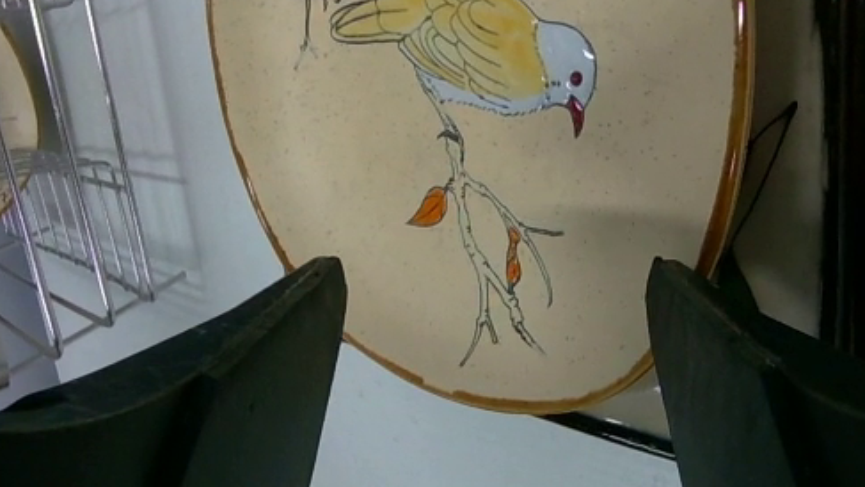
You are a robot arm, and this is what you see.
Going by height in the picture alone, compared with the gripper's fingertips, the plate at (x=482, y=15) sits higher.
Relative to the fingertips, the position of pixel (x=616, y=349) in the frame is lower.
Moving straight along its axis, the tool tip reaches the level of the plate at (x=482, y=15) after 7.1 cm.
